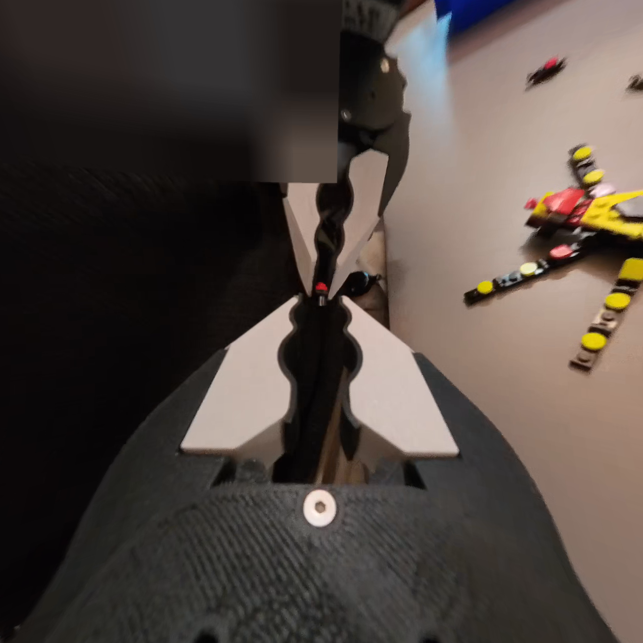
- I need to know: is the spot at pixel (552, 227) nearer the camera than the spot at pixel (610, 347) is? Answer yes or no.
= no
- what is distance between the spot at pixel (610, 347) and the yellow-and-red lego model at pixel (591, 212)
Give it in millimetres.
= 72
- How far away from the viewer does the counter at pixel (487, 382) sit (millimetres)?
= 149
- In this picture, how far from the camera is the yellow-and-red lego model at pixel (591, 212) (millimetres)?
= 144
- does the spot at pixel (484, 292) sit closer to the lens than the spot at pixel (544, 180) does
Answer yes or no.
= yes
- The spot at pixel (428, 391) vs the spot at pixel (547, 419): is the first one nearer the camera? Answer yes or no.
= yes
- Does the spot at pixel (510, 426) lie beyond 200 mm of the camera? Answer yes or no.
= no
